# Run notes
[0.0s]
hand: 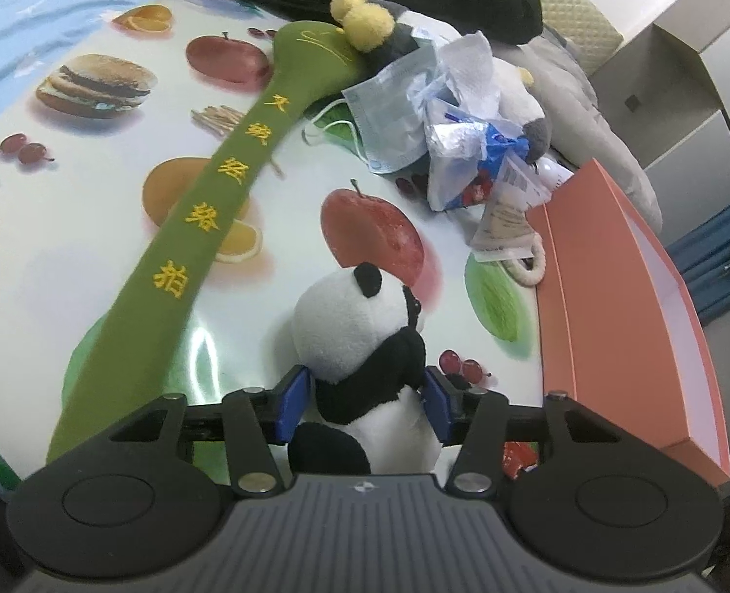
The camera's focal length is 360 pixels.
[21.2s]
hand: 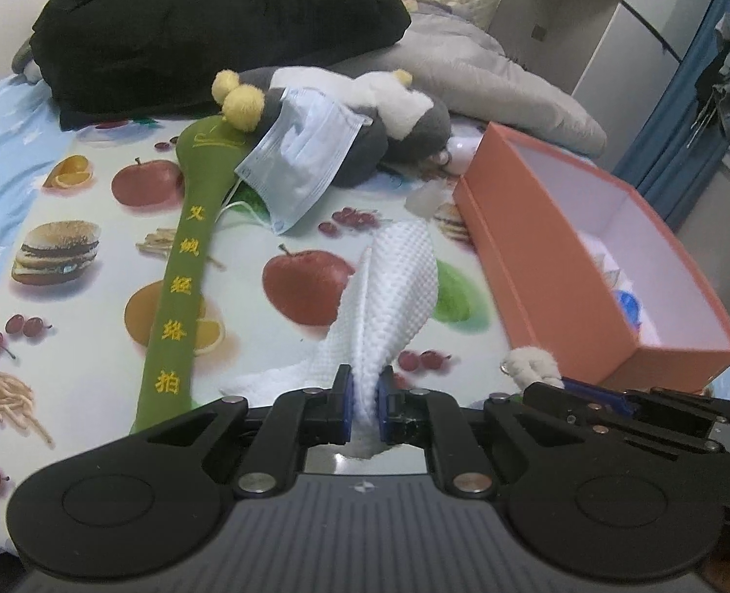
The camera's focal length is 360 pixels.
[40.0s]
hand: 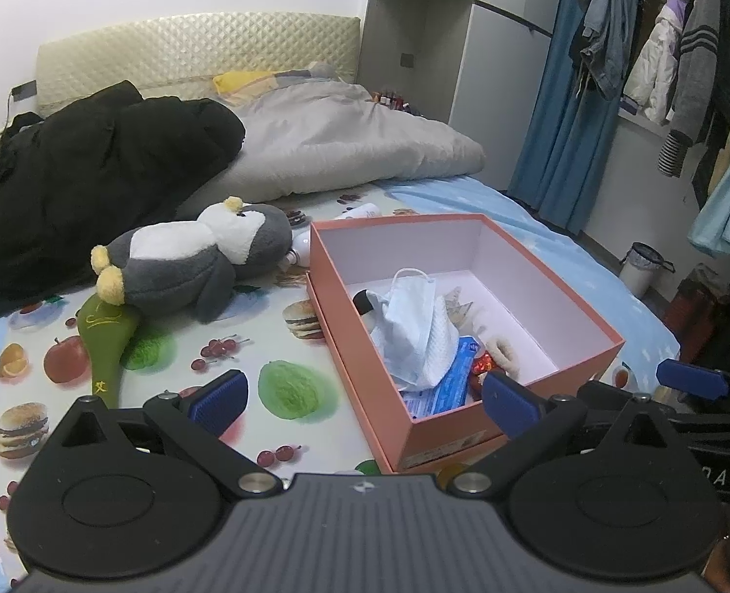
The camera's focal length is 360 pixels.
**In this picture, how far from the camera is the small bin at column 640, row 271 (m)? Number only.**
1.635

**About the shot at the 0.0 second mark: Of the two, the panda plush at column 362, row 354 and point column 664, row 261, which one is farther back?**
point column 664, row 261

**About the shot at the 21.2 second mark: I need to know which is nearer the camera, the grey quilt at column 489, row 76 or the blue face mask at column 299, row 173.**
blue face mask

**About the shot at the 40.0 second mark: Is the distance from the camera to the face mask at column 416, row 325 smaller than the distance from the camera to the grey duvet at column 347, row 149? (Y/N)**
Y.

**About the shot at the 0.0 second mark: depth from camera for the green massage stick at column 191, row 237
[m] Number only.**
0.152

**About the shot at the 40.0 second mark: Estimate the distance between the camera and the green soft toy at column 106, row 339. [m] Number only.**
0.376

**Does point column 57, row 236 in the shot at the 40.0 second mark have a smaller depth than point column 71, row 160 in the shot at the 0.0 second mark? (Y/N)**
N.

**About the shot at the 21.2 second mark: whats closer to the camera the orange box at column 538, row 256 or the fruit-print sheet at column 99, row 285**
fruit-print sheet

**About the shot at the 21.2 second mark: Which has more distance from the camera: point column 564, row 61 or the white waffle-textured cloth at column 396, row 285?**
point column 564, row 61

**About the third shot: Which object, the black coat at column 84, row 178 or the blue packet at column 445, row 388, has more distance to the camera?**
black coat

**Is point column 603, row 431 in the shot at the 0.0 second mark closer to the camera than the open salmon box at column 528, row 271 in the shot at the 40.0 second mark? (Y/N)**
Y.

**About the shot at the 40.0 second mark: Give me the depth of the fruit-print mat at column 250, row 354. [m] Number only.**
0.458

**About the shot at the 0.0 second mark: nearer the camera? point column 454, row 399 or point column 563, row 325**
point column 454, row 399

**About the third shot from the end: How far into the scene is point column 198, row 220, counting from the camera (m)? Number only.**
0.157

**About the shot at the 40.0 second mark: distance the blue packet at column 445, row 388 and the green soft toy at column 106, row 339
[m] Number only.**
0.410

